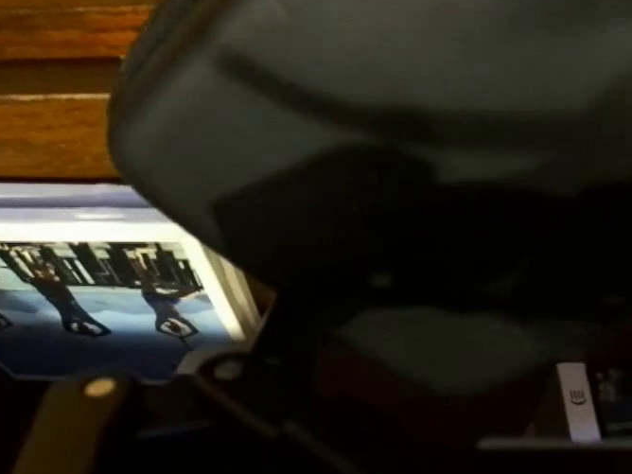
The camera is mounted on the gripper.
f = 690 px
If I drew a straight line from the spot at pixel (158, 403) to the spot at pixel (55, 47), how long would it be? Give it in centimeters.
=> Approx. 11.5 centimeters.
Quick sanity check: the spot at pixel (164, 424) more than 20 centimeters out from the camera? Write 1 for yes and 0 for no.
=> 0
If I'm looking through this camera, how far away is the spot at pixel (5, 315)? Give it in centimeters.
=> Approx. 24.5 centimeters.
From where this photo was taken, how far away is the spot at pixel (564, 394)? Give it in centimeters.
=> Approx. 26.6 centimeters.
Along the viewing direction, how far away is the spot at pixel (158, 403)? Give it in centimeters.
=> Approx. 11.0 centimeters.
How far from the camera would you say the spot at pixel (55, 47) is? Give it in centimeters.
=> Approx. 18.6 centimeters.
